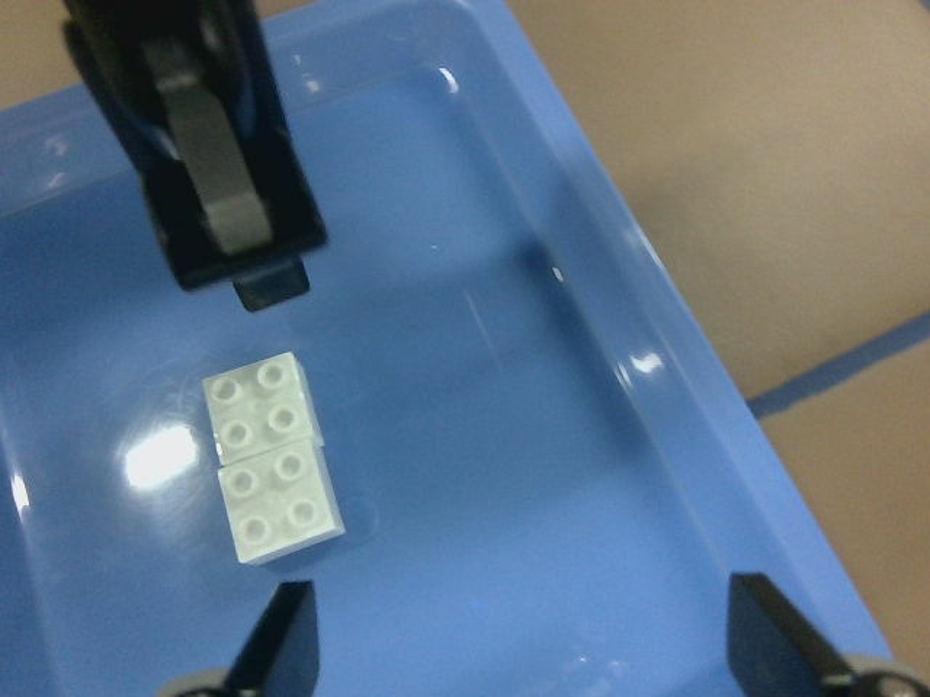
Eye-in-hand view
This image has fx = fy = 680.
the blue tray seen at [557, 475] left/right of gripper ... right
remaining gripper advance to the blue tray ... 0.090m
